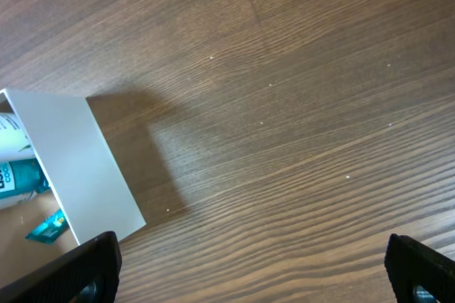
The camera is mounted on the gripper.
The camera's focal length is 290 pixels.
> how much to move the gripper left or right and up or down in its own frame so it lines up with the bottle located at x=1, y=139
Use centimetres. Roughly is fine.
left: 24 cm and down: 4 cm
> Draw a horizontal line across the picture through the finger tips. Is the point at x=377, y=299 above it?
no
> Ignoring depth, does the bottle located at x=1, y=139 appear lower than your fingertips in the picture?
no
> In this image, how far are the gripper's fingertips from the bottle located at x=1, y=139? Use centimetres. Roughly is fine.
about 30 cm
